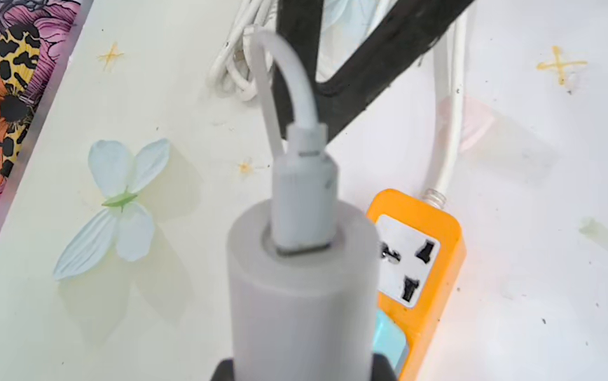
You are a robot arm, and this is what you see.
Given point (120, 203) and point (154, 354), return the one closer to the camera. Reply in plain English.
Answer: Point (154, 354) is the nearer one.
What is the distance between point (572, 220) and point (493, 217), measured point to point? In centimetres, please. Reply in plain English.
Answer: roughly 3.9 centimetres
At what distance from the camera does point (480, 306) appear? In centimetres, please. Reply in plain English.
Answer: I'd say 25.4 centimetres.
